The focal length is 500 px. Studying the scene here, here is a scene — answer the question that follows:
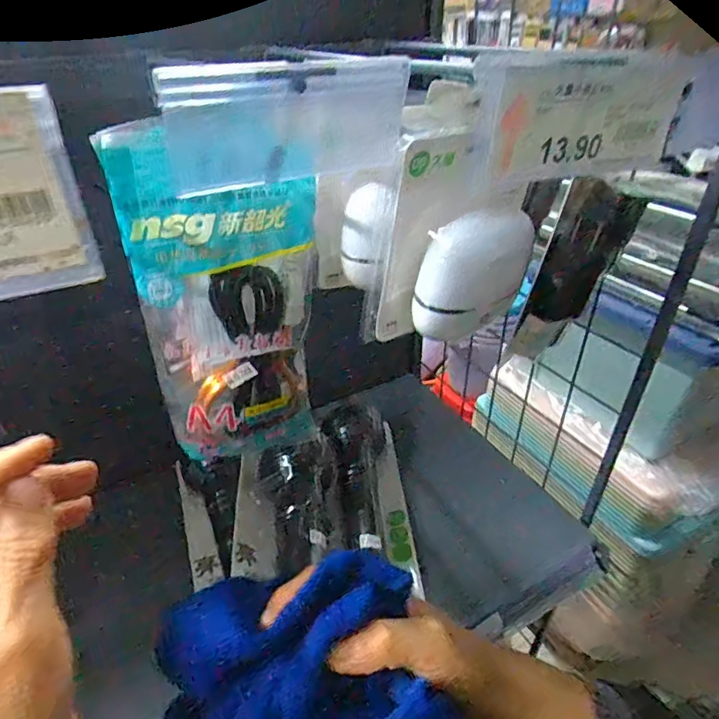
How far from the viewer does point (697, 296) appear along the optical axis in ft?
3.98

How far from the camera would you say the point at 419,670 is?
9.45 inches

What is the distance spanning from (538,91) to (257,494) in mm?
434

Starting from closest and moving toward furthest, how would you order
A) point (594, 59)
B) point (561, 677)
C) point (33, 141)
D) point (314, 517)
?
1. point (33, 141)
2. point (594, 59)
3. point (561, 677)
4. point (314, 517)

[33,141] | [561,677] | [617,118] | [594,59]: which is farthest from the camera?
[561,677]

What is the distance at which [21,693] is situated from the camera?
0.17m

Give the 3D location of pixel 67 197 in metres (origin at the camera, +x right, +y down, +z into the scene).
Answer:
(-0.068, -0.038, 0.117)

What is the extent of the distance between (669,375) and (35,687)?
1296 mm

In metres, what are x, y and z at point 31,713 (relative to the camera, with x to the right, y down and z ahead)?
(-0.115, 0.125, 0.176)

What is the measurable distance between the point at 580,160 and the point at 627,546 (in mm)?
1335

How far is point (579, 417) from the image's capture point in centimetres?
53.6

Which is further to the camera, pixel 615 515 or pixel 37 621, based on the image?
pixel 615 515

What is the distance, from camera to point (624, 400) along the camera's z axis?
1.572 feet

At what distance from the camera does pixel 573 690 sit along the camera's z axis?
0.991ft

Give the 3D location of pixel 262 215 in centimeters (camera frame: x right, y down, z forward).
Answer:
(-5.8, -8.6, 29.9)

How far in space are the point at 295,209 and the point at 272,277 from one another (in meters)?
0.05

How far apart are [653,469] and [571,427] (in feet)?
3.06

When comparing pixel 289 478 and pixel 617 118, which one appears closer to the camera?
pixel 617 118

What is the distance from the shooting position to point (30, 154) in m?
0.11

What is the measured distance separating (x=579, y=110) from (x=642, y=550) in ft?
4.34

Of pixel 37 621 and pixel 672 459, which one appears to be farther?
pixel 672 459

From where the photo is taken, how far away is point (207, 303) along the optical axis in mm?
322

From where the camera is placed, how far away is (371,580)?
244 mm
